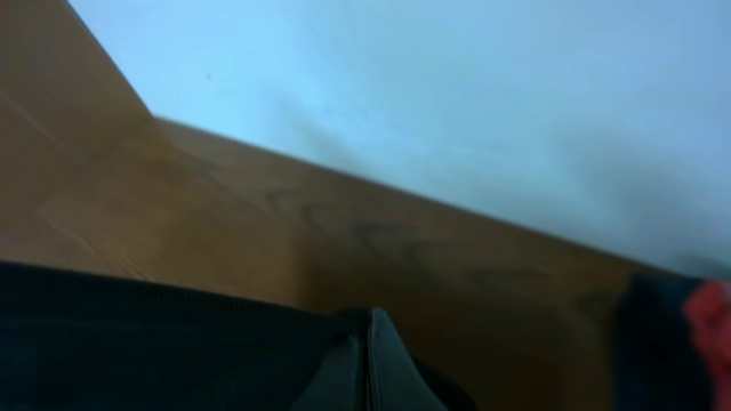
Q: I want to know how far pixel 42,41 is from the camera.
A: Roughly 751 mm.
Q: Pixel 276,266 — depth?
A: The camera is 600 mm from pixel 276,266.
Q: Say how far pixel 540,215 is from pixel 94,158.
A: Roughly 989 mm.
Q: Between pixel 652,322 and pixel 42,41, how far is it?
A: That's roughly 1125 mm.
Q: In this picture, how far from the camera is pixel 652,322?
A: 391 mm, roughly.
